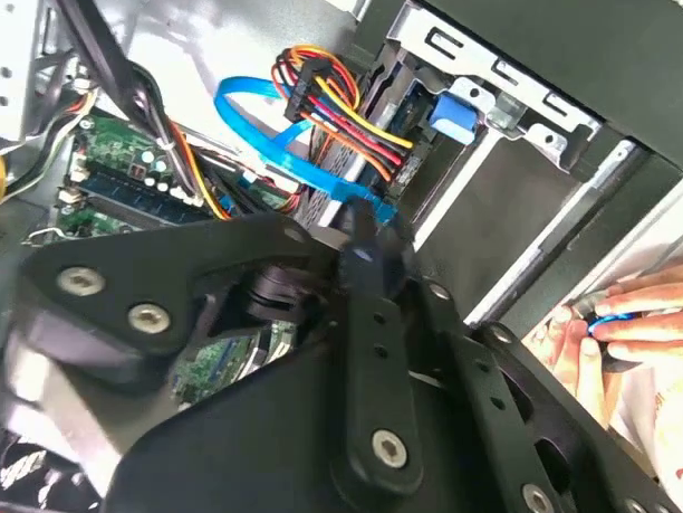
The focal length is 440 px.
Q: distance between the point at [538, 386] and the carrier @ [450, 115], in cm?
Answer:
10.0 centimeters
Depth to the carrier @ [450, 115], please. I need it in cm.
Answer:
16.1 centimeters
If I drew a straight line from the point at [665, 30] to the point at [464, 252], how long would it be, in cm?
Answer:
14.5 centimeters
